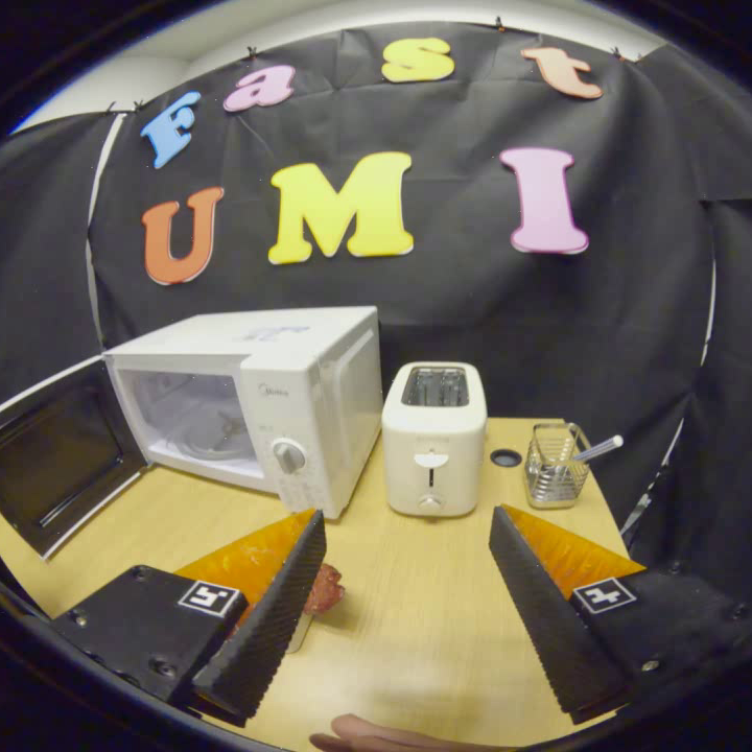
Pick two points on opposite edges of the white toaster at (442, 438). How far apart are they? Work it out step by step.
Actual size: about 11.7 cm
Edge pixels: (382, 436), (483, 440)
Size in pixels = sqrt((483 - 382)^2 + (440 - 436)^2) = 101 px
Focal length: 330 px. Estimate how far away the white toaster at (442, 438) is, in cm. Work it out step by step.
Depth = focal length * actual size / size in pixels = 330 * 11.7 / 101 = 38.2 cm
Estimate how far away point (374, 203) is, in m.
0.637
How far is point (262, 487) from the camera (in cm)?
44.6
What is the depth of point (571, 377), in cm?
67.9
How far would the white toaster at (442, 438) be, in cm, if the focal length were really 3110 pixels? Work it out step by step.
Depth = focal length * actual size / size in pixels = 3110 * 11.7 / 101 = 360.3 cm
